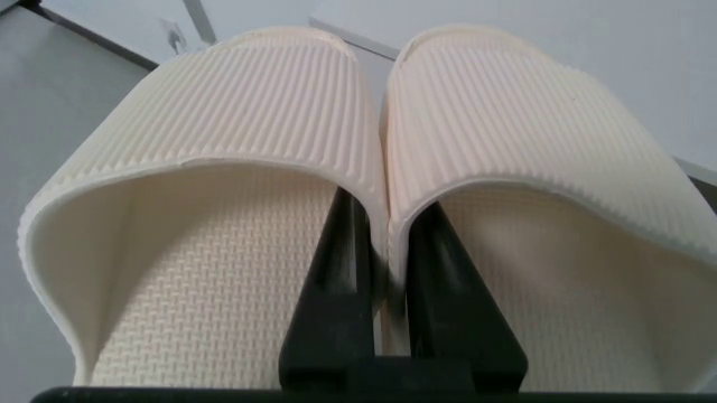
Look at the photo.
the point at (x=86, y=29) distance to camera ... 1217 millimeters
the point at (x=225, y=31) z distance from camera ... 812 millimeters
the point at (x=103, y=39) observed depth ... 1210 millimeters
